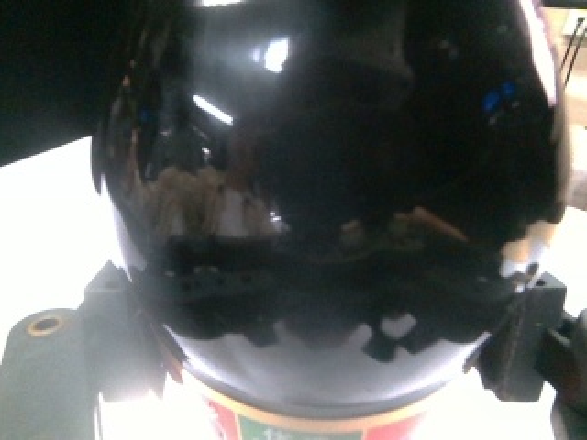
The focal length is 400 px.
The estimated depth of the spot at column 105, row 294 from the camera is 7.3 centimeters.
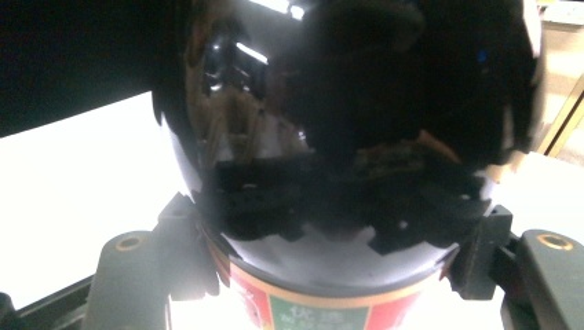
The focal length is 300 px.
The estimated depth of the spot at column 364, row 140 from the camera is 4.2 centimeters.
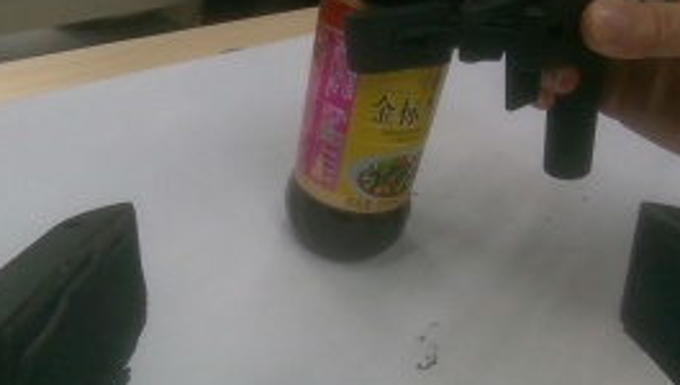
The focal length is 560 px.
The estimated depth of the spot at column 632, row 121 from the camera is 27.7 centimeters.
